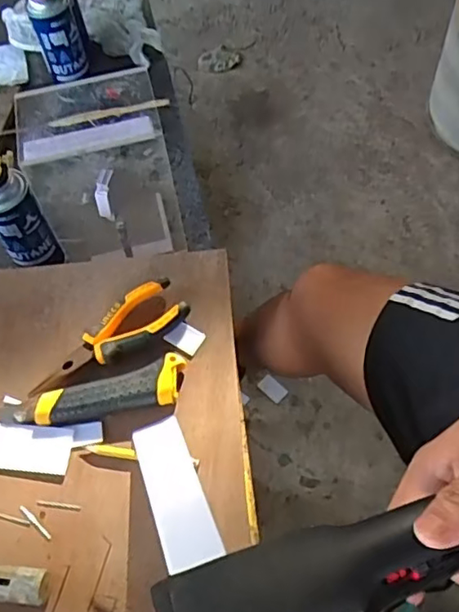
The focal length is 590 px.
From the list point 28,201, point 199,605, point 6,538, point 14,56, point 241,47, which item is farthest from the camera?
point 241,47

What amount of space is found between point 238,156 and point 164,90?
0.632 metres

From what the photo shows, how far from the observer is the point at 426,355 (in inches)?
22.10

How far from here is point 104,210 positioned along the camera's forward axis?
0.662 metres

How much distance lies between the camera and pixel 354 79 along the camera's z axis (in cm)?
174.2

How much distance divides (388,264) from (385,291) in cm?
89.0

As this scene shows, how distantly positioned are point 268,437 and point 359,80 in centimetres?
110.3

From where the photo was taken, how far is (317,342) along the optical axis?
0.645 metres

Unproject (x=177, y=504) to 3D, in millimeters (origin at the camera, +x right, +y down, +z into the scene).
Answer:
(-37, 141, 419)

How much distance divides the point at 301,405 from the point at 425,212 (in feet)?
2.013

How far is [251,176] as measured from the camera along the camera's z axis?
62.42 inches

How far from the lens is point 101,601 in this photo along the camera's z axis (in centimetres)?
44.7

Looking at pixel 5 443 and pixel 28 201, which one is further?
pixel 28 201

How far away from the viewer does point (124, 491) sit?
19.06 inches

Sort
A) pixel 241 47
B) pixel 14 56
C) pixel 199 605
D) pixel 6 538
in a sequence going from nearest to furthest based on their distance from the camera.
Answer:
pixel 199 605, pixel 6 538, pixel 14 56, pixel 241 47

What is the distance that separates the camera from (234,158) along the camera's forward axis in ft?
5.287

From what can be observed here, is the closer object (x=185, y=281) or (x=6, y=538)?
(x=6, y=538)

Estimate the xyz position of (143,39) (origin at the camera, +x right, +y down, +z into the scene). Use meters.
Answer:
(-0.143, -0.441, 0.973)

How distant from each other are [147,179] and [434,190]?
1.089m

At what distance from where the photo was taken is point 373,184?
5.195ft

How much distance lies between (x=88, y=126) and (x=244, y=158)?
101.7cm

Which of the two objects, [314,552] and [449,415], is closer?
[314,552]

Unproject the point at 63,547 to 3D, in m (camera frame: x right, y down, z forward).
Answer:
(-0.133, 0.193, 0.467)
